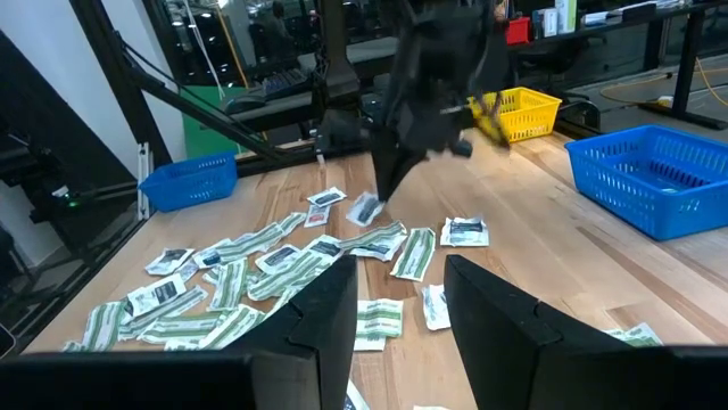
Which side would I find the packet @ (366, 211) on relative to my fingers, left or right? Left for the packet @ (366, 211).
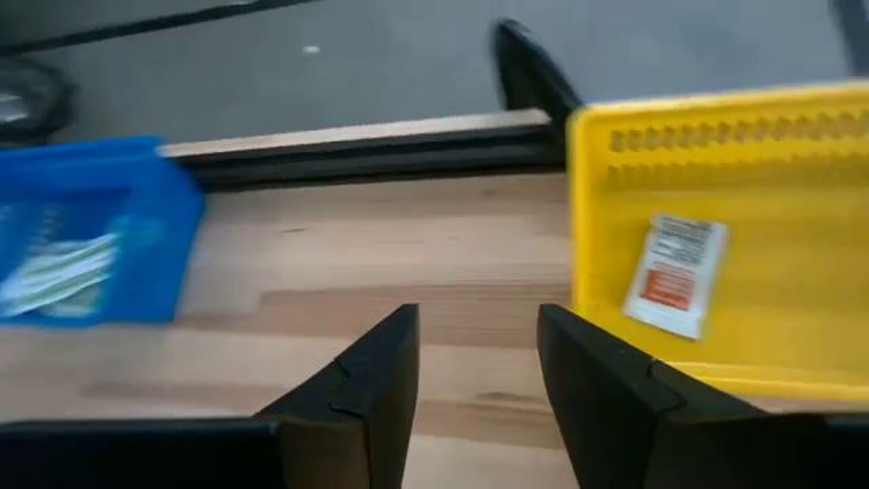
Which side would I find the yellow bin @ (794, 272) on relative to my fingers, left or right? Right for the yellow bin @ (794, 272).
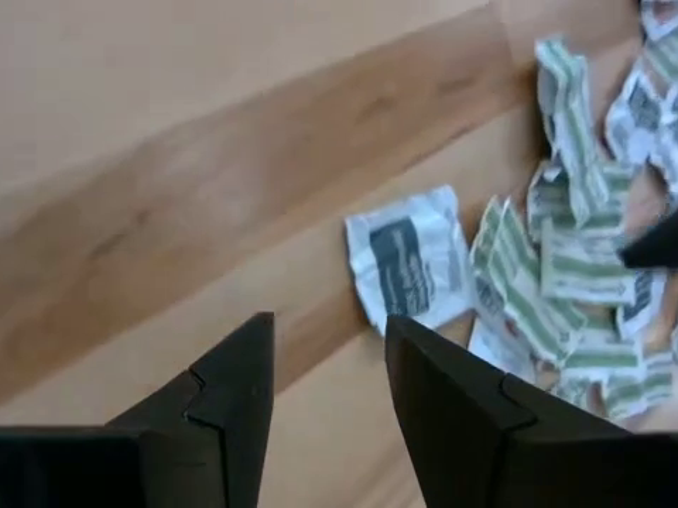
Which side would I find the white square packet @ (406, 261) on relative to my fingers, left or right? Right for the white square packet @ (406, 261).
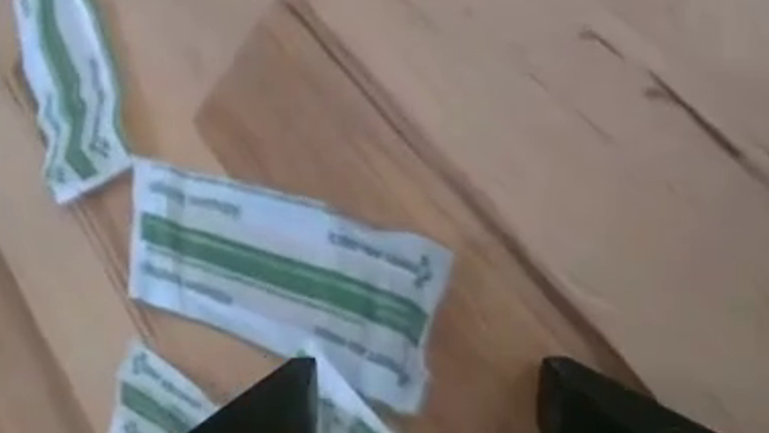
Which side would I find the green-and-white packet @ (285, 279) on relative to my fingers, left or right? Left for the green-and-white packet @ (285, 279).
